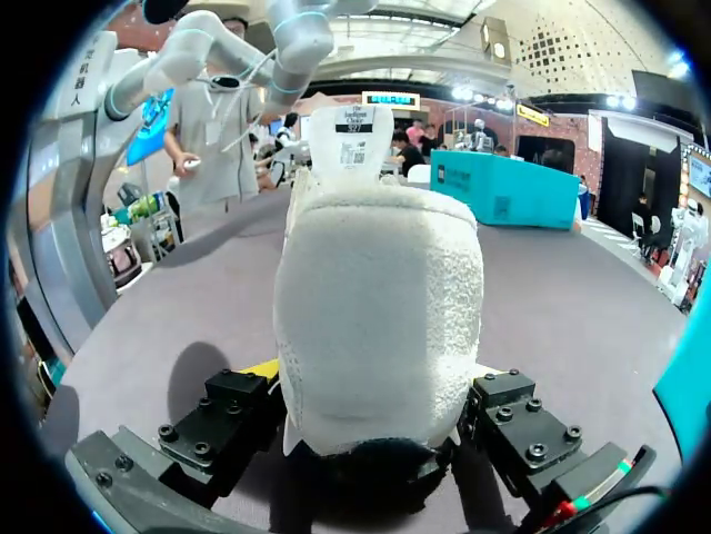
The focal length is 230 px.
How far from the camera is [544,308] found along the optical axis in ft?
0.629

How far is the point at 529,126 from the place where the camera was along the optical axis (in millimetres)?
4160

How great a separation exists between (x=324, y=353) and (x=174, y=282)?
33.1 centimetres

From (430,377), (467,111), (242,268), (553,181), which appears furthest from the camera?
(467,111)

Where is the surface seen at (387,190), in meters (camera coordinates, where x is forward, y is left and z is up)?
(0.059, -0.004, 0.022)

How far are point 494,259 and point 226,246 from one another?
0.429 meters

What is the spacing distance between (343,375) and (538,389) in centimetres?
14.7

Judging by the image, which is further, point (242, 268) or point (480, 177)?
point (480, 177)

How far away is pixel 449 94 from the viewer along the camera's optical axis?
5.035 m

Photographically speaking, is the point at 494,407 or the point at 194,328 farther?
the point at 194,328

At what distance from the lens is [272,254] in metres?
0.314

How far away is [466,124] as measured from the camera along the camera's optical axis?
16.738 ft

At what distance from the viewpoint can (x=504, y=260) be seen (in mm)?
286

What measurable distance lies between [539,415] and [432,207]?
0.242ft

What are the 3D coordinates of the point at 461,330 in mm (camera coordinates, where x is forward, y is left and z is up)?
(62, -26, -16)

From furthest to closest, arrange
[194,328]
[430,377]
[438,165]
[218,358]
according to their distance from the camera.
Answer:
[438,165] → [194,328] → [218,358] → [430,377]

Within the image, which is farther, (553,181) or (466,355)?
(553,181)

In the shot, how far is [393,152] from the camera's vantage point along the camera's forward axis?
266.7 centimetres

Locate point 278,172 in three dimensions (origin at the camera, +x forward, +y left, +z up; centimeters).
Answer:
(288.3, 130.2, 140.9)

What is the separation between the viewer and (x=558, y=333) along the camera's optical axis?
0.524ft

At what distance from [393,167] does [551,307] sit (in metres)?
2.586

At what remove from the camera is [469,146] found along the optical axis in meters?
4.073

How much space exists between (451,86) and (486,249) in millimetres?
7371
